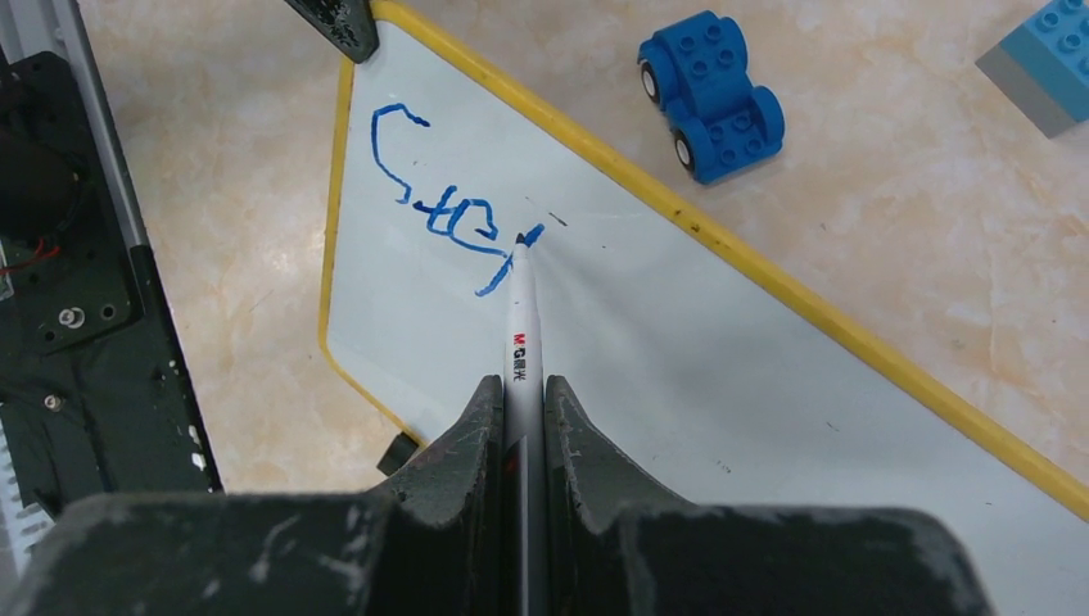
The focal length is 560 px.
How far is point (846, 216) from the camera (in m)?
0.330
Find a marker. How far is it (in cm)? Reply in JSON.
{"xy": [520, 336], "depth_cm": 14.7}
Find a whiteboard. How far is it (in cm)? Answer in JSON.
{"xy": [719, 372], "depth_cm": 17.4}
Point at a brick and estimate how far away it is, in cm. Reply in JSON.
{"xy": [1047, 64], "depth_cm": 30.3}
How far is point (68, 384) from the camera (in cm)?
34.7
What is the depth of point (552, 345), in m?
0.209
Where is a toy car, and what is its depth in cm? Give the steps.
Location: (713, 93)
Opposite edges: (665, 117), (748, 77)
Size in the image = sqrt((748 - 665)^2 + (117 - 77)^2) = 92 px
Actual size ≈ 5.0 cm
Depth = focal length * actual size / size in the image = 560 * 5.0 / 92 = 30.4 cm
